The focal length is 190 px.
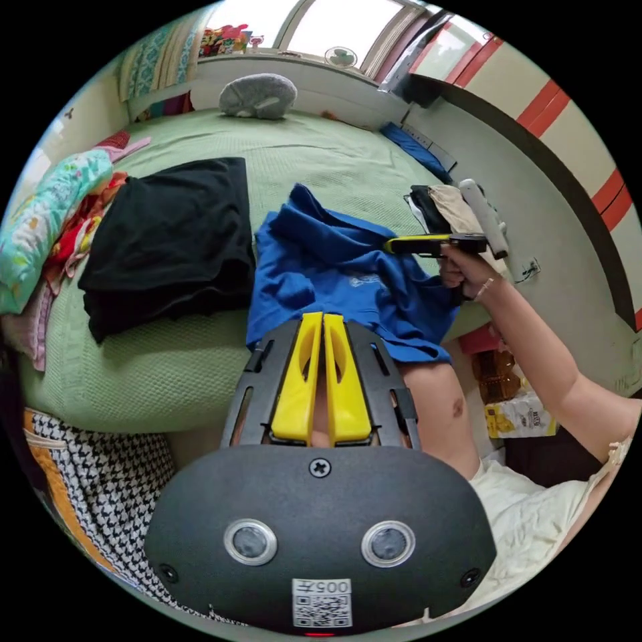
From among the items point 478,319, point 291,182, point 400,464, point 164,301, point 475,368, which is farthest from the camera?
point 475,368

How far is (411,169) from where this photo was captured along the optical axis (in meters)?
0.92

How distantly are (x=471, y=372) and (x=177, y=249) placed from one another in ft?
6.55

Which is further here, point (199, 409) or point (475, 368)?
point (475, 368)

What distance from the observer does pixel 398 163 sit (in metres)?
0.89

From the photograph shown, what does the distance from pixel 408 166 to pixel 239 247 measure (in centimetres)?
138.6

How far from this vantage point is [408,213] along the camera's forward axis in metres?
0.60

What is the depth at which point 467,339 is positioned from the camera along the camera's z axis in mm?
1275

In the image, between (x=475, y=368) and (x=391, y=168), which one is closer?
(x=391, y=168)

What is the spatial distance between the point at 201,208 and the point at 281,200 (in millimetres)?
225

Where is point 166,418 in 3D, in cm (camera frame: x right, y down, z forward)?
(-29.3, 17.4, 25.1)

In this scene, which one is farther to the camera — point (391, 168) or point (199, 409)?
point (391, 168)

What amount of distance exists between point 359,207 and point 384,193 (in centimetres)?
20.9

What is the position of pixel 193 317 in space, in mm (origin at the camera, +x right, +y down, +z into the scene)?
(-234, -14, 291)

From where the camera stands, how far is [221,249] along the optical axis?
282mm

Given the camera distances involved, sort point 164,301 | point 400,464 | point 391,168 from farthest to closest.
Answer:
point 391,168 > point 164,301 > point 400,464

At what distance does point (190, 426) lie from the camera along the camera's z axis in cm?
28.6

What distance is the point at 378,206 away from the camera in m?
0.57

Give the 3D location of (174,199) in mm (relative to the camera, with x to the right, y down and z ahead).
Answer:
(-317, -268, 267)

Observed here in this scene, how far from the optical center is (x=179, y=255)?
0.25 metres

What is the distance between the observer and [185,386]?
0.26 metres

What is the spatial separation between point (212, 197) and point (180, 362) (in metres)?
0.34

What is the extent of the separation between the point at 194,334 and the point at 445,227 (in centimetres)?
77.4
